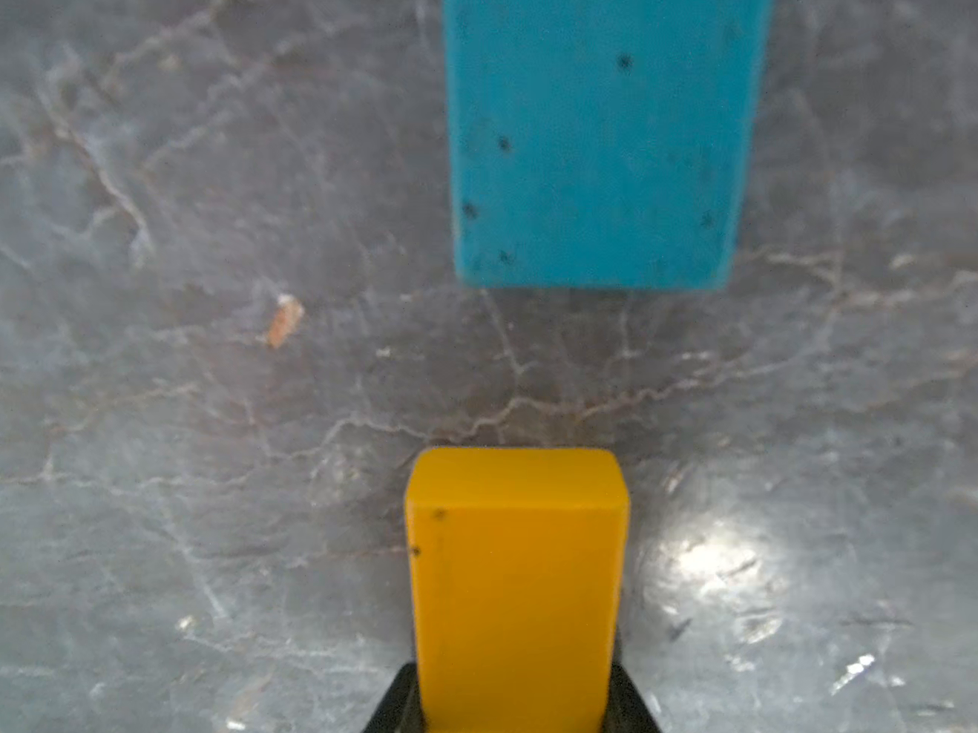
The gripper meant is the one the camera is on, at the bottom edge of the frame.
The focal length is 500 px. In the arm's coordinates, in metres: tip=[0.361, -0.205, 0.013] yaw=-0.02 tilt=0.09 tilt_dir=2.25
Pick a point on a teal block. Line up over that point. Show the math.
Teal block: at (604, 78)
Where the gripper would land: (509, 693)
Offset right in the picture ≈ 0.009 m
Offset up in the picture ≈ 0.093 m
Picture right, in the arm's axes = (cos(yaw), sin(yaw)) = (cos(-0.02), sin(-0.02)) = (1.000, -0.020)
Picture up, in the arm's axes = (-sin(yaw), cos(yaw)) = (0.020, 1.000)
Move = offset right × picture right + offset up × picture up = 0.009 × (1.000, -0.020) + 0.093 × (0.020, 1.000) = (0.011, 0.093) m
New position = tip + move = (0.361, -0.205) + (0.011, 0.093) = (0.372, -0.112) m
Length of the move = √(0.011² + 0.093²) = 0.094 m
Already lined up (within 0.02 m)? 0.094 ≥ 0.02, so no
